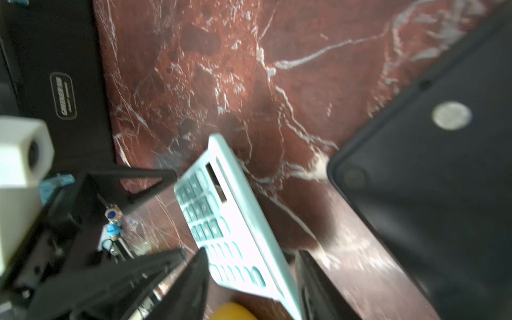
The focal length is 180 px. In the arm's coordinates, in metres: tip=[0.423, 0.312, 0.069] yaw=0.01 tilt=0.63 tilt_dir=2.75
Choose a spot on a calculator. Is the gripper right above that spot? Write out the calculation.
Calculator: at (228, 224)
Going straight down, the gripper lands at: (293, 212)
Offset right in the picture ≈ -0.046 m
Offset up in the picture ≈ -0.013 m
Picture right, in the arm's axes = (cos(yaw), sin(yaw)) = (cos(0.01), sin(0.01)) = (1.000, 0.010)
Picture up, in the arm's axes = (-sin(yaw), cos(yaw)) = (-0.010, 1.000)
Move = offset right · picture right + offset up · picture up = -0.046 · (1.000, 0.010) + (-0.013) · (-0.010, 1.000) = (-0.046, -0.013) m
Target = tip + move = (0.423, 0.312) + (-0.046, -0.013) = (0.377, 0.299) m
Distance to move = √((-0.046)² + (-0.013)²) = 0.048 m
Lined up (within 0.02 m)? 0.048 ≥ 0.02, so no
